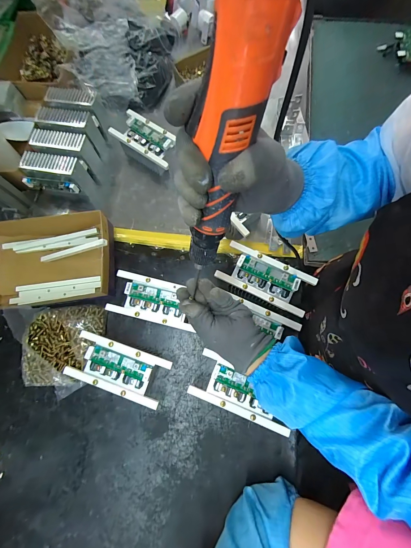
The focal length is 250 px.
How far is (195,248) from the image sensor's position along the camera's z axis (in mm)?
270

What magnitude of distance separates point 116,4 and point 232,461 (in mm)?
1059

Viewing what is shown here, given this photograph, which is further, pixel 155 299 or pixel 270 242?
pixel 270 242

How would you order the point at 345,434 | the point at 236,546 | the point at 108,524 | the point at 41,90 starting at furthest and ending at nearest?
the point at 41,90 > the point at 108,524 > the point at 236,546 > the point at 345,434

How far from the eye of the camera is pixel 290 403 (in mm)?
278

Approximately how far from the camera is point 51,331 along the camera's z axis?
50.3 centimetres

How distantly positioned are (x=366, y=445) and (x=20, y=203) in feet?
2.459

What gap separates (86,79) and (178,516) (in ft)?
2.980

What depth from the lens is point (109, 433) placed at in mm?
465

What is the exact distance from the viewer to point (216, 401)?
42.9 cm

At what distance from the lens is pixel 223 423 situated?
467 mm

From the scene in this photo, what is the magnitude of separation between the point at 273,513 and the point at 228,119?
48.4 centimetres

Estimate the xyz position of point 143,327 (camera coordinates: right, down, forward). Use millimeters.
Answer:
(-128, 112, 515)

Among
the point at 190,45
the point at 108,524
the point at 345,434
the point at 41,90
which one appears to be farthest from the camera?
the point at 190,45

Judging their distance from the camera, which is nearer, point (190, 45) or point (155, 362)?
point (155, 362)

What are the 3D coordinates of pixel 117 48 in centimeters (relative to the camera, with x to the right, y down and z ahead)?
(-21.1, -54.0, 59.4)

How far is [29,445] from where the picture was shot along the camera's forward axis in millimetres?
470

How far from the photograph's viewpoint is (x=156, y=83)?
2.111 ft

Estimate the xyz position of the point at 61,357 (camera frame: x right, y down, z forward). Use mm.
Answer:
(-280, 163, 483)

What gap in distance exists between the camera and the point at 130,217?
0.576 metres

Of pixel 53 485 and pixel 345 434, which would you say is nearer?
pixel 345 434

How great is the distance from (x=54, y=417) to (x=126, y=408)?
5.49 inches

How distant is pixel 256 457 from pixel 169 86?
90.4 centimetres
